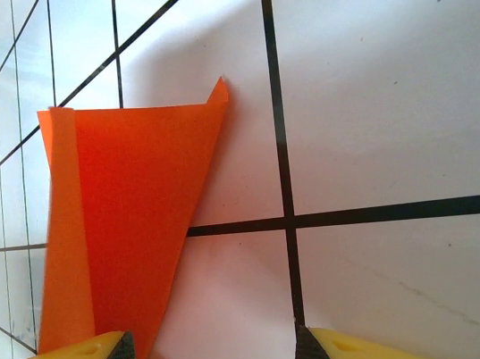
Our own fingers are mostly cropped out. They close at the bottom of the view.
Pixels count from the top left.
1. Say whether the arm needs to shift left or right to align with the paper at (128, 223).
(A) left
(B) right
A
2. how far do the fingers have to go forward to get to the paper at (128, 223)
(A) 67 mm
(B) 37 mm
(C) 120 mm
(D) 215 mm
A
